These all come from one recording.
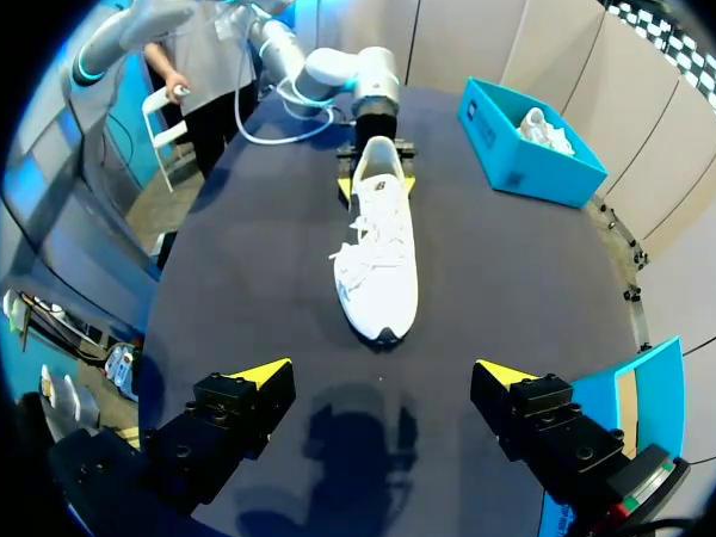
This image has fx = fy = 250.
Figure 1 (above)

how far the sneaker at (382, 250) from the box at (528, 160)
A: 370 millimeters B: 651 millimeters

A

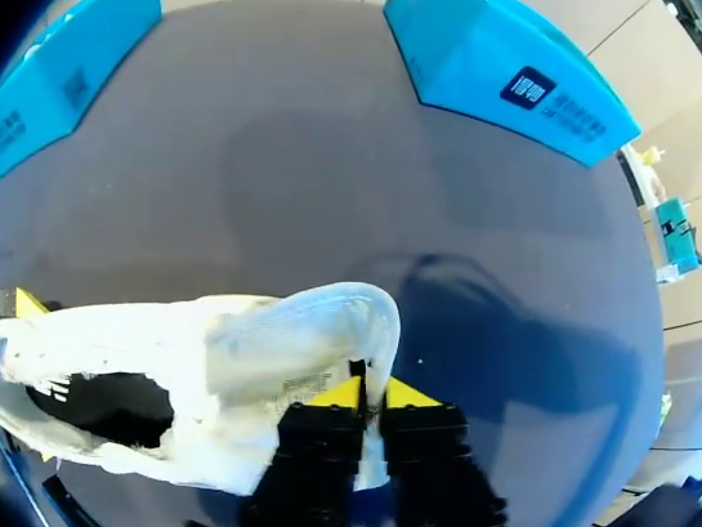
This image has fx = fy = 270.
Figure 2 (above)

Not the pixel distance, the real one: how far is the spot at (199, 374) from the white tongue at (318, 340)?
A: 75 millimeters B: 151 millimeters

A

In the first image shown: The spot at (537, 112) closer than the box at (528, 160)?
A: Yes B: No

B

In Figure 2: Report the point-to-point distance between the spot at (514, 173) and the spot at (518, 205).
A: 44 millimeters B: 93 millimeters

A

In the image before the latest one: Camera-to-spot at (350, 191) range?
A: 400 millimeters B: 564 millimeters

A

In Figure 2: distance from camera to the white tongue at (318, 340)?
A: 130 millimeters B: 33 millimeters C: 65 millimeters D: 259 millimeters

A

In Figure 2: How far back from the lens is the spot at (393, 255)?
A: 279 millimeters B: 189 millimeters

B

